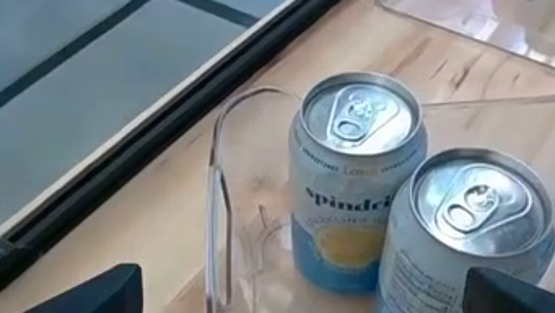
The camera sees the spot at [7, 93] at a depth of 196.3 cm.
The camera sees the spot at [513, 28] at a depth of 49.1 cm.
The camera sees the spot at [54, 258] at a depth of 34.8 cm.
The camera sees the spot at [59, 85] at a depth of 198.2 cm.
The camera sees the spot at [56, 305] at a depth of 8.0 cm.
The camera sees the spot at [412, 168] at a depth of 23.9 cm.
